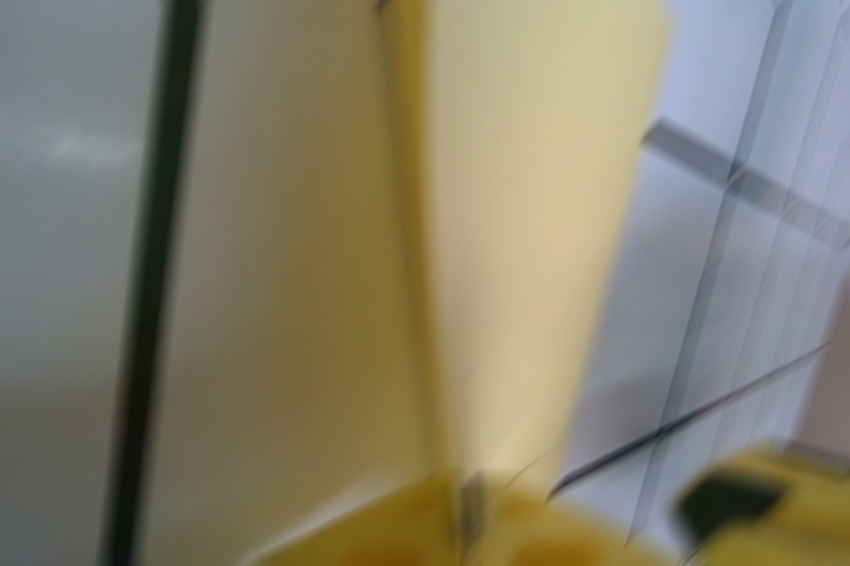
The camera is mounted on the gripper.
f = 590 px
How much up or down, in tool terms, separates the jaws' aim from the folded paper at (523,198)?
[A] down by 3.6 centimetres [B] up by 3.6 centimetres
B
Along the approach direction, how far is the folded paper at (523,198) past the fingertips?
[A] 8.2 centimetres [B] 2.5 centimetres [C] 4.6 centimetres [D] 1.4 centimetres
C
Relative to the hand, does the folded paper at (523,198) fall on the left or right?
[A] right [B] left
A
